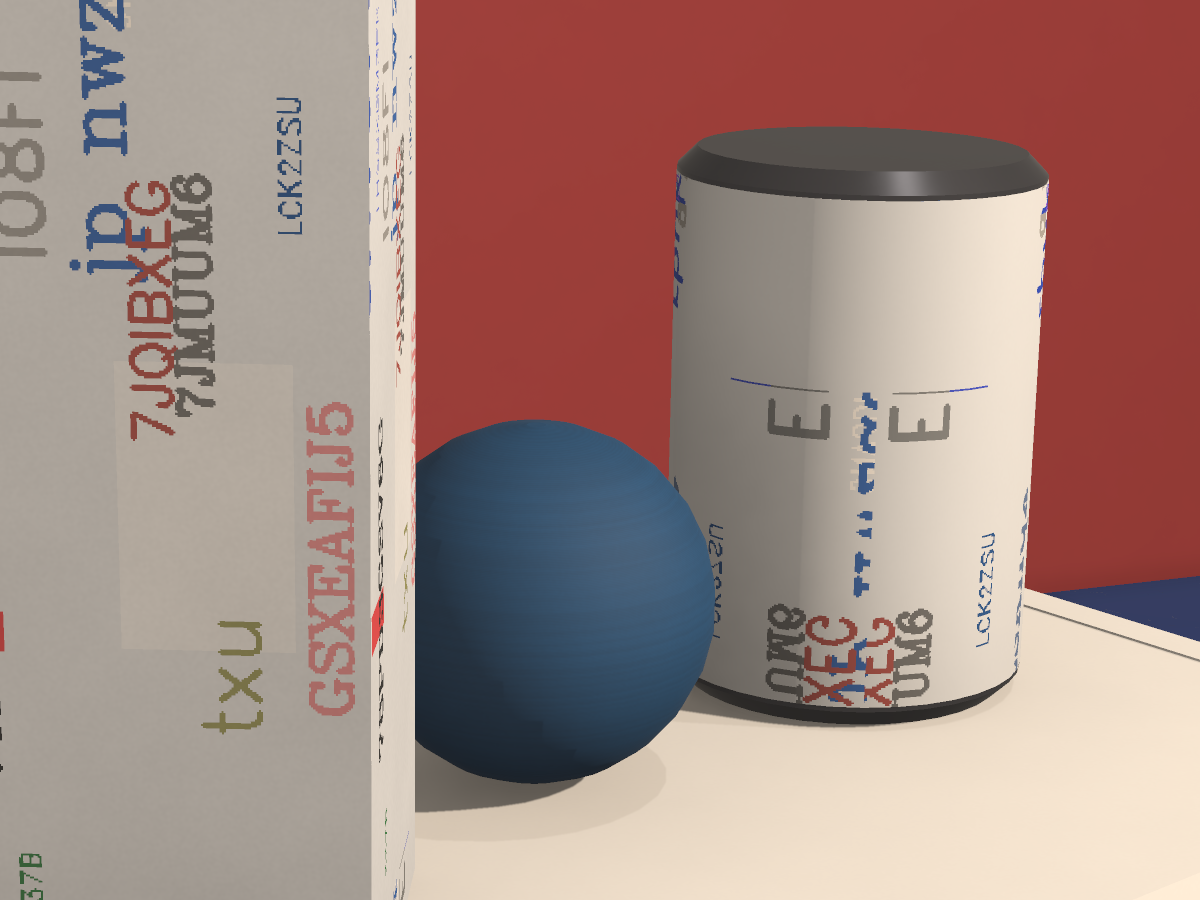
**From where this photo was taken, how far away is the surface at (x=651, y=467)?
Options: 23.3 centimeters | 11.4 centimeters | 47.7 centimeters**
47.7 centimeters

**What distance is the can seen at (x=858, y=413) from the camera at?
Options: 50.0 centimeters | 30.0 centimeters**
50.0 centimeters

**Could you check which is nearer to the camera, the surface at (x=1160, y=90) or the ball seen at (x=552, y=601)?
Options: the ball seen at (x=552, y=601) | the surface at (x=1160, y=90)**
the ball seen at (x=552, y=601)

**Can you tell me whether the surface at (x=1046, y=289) or the surface at (x=329, y=102) is closer to the camera?
Options: the surface at (x=1046, y=289) | the surface at (x=329, y=102)**
the surface at (x=329, y=102)

**Along the viewing direction, how far away is the surface at (x=1174, y=279)?
Options: 713.3 centimeters | 1479.4 centimeters | 3068.3 centimeters | 343.9 centimeters**
343.9 centimeters

**Which would the camera see as farther away: the surface at (x=1125, y=784) or the surface at (x=214, y=663)?
Options: the surface at (x=214, y=663) | the surface at (x=1125, y=784)**
the surface at (x=1125, y=784)

**What's the 3D distance the can seen at (x=858, y=413) to the ball seen at (x=552, y=601)?
Options: 4.1 centimeters | 8.3 centimeters**
8.3 centimeters

